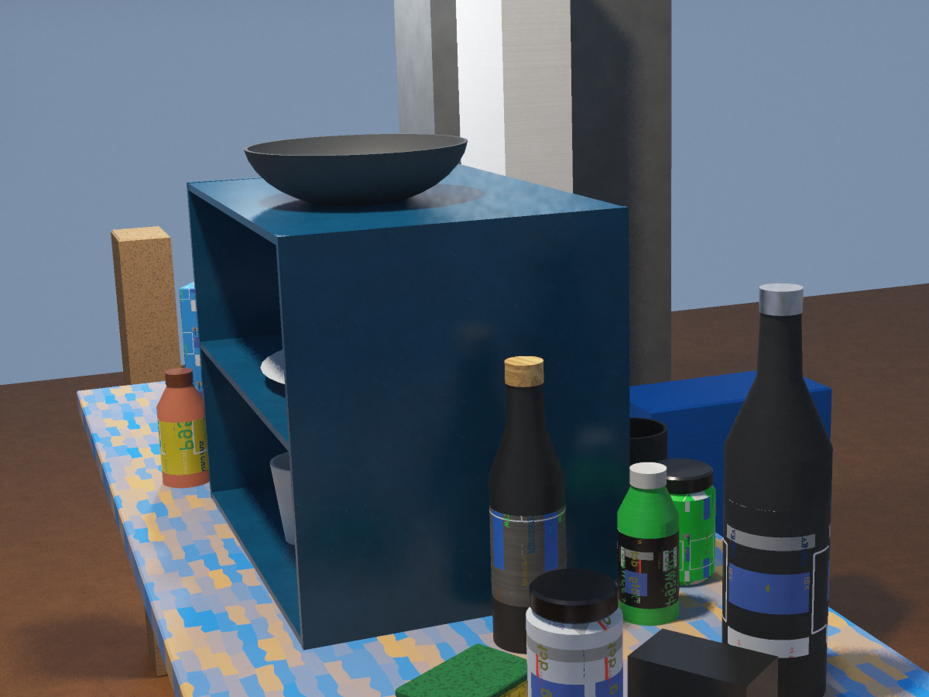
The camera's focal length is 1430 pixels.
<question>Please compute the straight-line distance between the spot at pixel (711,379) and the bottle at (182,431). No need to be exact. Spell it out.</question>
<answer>One hundred forty centimetres</answer>
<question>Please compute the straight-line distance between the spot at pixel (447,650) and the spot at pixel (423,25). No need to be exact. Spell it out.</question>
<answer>One hundred eighty-six centimetres</answer>
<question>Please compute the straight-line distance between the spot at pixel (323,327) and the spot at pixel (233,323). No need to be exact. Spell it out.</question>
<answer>Forty-one centimetres</answer>
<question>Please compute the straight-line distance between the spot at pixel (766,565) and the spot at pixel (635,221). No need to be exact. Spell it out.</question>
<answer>Two hundred one centimetres</answer>
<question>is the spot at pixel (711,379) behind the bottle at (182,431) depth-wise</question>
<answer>Yes</answer>
